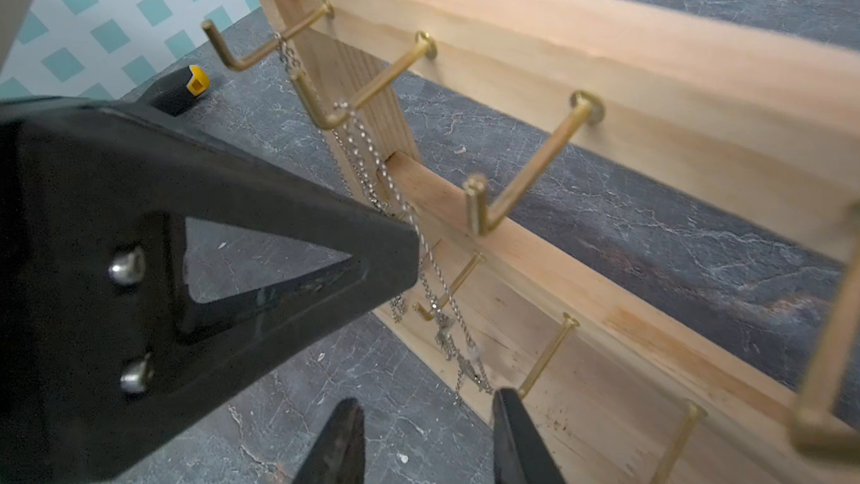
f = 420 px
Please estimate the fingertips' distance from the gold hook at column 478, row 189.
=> 2.5 in
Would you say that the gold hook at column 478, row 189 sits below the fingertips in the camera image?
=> no
